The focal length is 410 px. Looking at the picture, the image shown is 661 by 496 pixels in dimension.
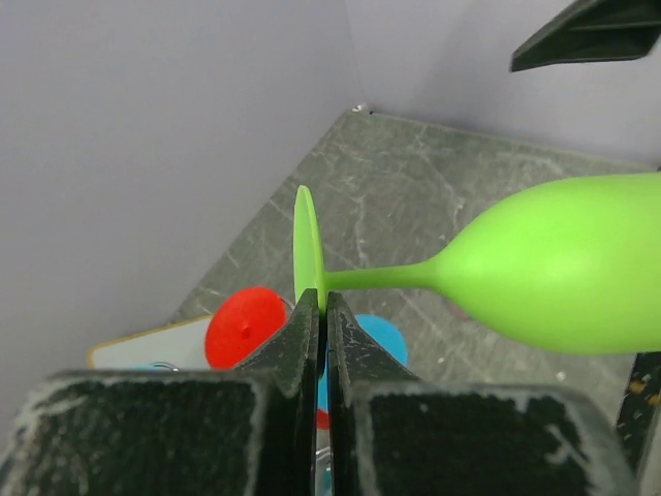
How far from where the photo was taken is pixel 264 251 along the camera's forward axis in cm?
81.2

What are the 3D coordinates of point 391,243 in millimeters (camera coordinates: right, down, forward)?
(115, -14, 746)

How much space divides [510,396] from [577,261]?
5.04 inches

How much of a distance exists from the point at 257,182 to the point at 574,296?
76.8 cm

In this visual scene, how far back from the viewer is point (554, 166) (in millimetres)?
753

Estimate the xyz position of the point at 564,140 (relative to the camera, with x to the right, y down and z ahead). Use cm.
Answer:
(46.6, -21.9, 79.4)

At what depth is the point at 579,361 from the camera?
55.2cm

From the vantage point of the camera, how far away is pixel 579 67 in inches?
26.72

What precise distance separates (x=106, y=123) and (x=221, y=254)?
0.343 m

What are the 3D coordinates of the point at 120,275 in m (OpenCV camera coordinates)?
(-0.344, 0.041, 0.662)

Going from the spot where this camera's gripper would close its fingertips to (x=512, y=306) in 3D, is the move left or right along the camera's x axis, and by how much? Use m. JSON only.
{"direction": "right", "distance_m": 0.067}

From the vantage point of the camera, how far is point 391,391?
33mm

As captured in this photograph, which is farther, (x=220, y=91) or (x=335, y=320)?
(x=220, y=91)

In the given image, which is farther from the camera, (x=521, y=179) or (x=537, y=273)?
(x=521, y=179)

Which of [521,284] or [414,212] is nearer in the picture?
[521,284]

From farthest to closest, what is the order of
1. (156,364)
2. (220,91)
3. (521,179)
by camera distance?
(521,179)
(220,91)
(156,364)

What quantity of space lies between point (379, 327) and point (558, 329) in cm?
15.1

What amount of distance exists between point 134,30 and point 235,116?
22.3 cm

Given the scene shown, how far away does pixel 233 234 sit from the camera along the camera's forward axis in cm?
84.7

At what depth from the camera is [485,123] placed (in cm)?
87.2

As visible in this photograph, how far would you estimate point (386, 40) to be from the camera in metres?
0.854

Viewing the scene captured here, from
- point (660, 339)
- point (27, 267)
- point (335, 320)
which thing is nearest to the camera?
point (335, 320)

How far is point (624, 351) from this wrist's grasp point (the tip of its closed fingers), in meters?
0.113

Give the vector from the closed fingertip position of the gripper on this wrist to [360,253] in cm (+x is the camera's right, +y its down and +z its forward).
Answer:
(5.7, -1.3, 60.0)

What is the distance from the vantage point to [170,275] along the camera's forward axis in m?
0.748

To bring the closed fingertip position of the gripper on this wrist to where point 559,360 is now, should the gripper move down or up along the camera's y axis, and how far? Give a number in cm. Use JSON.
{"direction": "down", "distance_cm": 13.4}

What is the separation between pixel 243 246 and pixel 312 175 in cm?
22.4
